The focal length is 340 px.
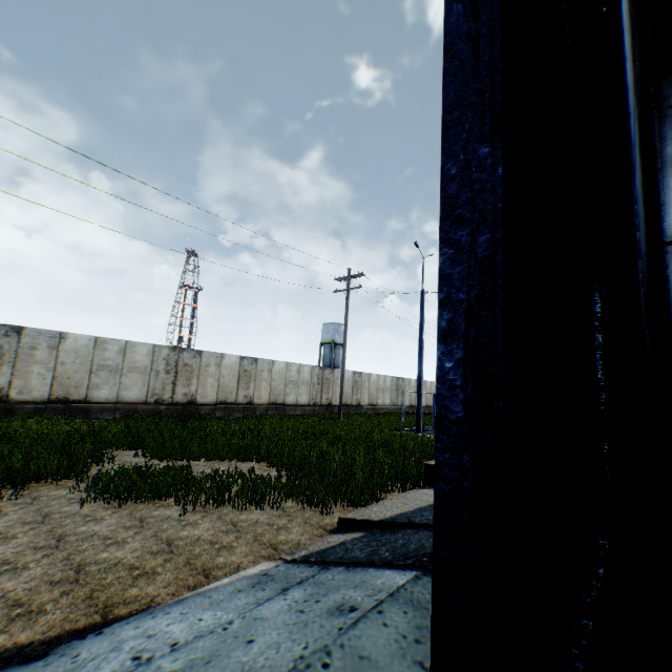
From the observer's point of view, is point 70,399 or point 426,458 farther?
point 70,399

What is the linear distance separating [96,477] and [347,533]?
530cm

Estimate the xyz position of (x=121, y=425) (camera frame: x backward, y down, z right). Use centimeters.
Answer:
(-1168, 312, -746)

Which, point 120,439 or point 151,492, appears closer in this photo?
point 151,492

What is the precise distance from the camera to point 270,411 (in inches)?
854

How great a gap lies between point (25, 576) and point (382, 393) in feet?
95.6

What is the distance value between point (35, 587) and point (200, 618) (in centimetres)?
210

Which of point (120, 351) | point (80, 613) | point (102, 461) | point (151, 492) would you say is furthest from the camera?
point (120, 351)

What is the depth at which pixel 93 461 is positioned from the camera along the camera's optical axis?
8.20 m

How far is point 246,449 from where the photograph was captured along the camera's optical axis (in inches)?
391

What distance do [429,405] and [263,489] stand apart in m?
34.6

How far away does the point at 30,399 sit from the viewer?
13.1m

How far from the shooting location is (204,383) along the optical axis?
1848 centimetres

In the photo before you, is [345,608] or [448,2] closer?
[448,2]

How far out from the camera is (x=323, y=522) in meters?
5.62

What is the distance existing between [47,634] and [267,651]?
224 cm

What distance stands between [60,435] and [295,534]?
29.6 feet

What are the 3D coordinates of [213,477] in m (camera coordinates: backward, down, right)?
(-7.39, 3.11, -2.69)

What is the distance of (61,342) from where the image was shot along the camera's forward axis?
45.7ft

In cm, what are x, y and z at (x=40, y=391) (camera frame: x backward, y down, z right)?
(-1337, 219, -1176)

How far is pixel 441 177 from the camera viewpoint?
4.19 ft

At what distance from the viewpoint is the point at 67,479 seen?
685cm

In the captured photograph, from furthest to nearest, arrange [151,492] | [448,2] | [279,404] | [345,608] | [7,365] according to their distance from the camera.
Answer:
[279,404]
[7,365]
[151,492]
[345,608]
[448,2]
